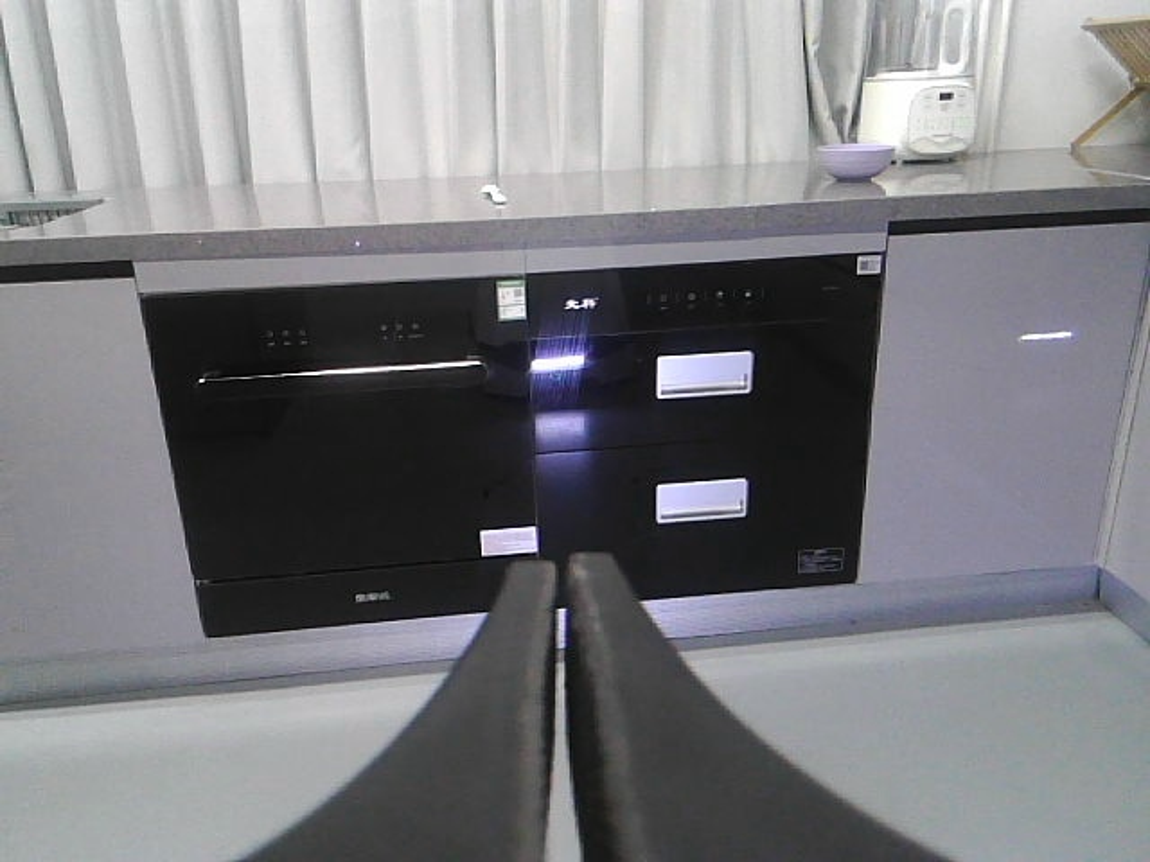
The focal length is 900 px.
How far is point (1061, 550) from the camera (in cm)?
170.9
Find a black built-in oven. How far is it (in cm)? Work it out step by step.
Position in the image: (378, 440)
Endpoints: (173, 466), (869, 414)
Span in pixels = √((869 − 173)² + (466 − 414)²) = 698 px
Physical span ≈ 116.4 cm
Distance = focal length × physical span / span in pixels = 900 × 116.4 / 698 = 150.1 cm
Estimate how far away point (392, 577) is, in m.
1.582
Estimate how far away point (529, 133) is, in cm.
195.9
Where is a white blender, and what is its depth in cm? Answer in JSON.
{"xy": [920, 106], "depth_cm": 180.0}
